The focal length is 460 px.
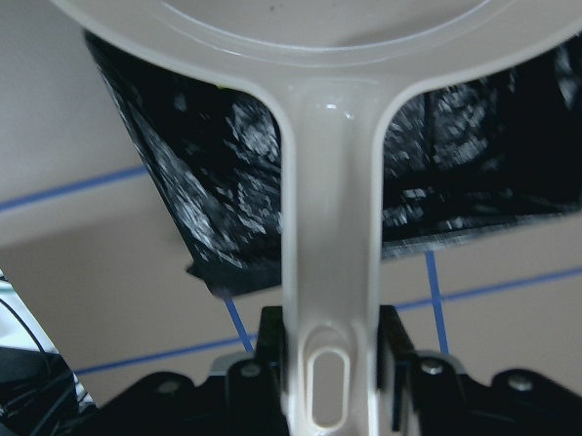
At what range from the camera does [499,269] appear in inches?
20.20

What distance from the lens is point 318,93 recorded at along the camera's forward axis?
0.149 metres

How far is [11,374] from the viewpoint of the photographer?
699 mm

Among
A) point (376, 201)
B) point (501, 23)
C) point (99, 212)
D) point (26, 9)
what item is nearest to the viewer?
point (376, 201)

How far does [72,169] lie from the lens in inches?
18.14

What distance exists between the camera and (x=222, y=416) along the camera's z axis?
0.085 metres

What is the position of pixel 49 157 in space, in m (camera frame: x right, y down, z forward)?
(-0.239, -0.060, 0.455)

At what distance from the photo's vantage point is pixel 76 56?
1.334ft

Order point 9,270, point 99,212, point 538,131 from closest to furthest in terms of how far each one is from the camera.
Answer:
point 538,131
point 99,212
point 9,270

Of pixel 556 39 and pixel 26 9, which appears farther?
pixel 26 9

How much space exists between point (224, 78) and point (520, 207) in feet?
1.012

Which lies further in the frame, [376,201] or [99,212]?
[99,212]

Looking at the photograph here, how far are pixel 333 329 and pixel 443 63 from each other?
0.099 meters

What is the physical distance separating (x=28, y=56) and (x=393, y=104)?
38.9cm

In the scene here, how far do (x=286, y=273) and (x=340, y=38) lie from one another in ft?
0.338

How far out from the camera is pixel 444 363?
11.0cm

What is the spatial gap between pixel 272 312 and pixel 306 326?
0.045ft

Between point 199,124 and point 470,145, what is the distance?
23.1 centimetres

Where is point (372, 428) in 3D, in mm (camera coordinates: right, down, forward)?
(27, 69, 148)

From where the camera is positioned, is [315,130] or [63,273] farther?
[63,273]

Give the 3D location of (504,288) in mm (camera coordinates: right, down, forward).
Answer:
(248, 82, 526)

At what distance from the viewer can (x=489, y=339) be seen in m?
0.563

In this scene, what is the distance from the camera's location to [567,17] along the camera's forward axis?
14.8 centimetres
